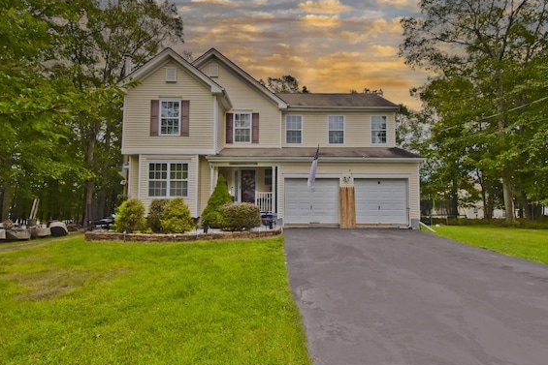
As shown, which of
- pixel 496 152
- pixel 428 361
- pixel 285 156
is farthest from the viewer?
pixel 496 152

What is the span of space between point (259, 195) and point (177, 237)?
17.0 feet

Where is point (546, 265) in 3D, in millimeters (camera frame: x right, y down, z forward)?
(6543, 2001, 7254)

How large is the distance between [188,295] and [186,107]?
10011 millimetres

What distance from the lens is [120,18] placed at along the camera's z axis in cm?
1908

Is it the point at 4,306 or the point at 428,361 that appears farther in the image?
the point at 4,306

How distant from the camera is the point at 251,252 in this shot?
25.7 ft

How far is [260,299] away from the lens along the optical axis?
15.3 feet

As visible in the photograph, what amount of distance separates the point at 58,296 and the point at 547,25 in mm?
26978

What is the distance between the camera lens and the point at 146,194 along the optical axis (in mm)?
12873

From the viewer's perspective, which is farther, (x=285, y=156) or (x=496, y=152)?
(x=496, y=152)

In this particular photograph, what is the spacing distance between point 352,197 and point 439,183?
13.4 metres

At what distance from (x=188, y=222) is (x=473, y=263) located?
8456 millimetres

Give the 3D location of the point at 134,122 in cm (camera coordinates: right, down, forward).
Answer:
(-601, -259, 1316)

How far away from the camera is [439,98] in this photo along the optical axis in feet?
76.3

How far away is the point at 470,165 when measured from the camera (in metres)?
21.6

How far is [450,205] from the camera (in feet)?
101

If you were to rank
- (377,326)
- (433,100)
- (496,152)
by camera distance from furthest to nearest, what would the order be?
(433,100) → (496,152) → (377,326)

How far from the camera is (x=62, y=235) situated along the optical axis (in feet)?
45.7

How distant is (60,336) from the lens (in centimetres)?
366

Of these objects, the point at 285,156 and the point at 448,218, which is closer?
the point at 285,156

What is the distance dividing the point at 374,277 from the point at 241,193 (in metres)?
9.42

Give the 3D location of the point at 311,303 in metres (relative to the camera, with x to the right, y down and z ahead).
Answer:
(0.59, 1.88, 4.72)
